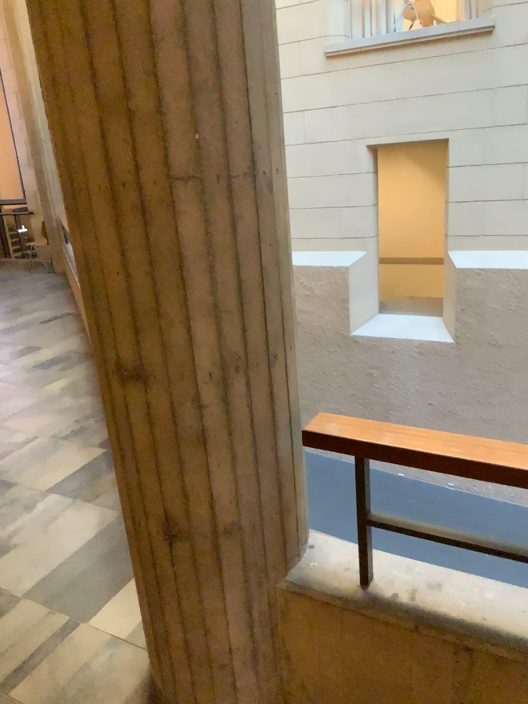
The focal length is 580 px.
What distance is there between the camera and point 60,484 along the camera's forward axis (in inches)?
121

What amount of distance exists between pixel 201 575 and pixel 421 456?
2.14ft

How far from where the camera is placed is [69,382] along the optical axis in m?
4.44

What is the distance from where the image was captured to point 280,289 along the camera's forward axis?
54.3 inches

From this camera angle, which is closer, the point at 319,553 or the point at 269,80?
the point at 269,80

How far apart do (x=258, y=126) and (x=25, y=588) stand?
2.01 meters

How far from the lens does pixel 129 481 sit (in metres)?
1.50

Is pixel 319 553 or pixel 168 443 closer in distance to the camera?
pixel 168 443

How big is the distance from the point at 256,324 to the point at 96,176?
18.6 inches

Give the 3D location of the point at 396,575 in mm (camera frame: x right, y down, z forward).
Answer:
(356, 616, 1562)

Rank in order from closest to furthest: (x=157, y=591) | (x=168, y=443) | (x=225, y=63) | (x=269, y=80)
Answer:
(x=225, y=63), (x=269, y=80), (x=168, y=443), (x=157, y=591)

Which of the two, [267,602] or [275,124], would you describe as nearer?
[275,124]

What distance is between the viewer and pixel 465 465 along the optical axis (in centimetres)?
128

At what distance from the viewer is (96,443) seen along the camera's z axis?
3.49 metres

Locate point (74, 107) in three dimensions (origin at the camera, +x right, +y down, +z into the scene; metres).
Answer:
(-0.39, -0.49, 1.20)

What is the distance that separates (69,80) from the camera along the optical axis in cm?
119

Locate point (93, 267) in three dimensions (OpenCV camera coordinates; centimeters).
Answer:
(-39, -18, 134)

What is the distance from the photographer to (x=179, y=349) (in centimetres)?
131

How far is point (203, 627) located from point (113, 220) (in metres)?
1.09

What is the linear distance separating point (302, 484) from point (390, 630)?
0.43 m

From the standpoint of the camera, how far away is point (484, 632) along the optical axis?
4.46 ft

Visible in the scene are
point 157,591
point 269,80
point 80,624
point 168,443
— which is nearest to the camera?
point 269,80

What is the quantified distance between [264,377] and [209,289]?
0.87 feet
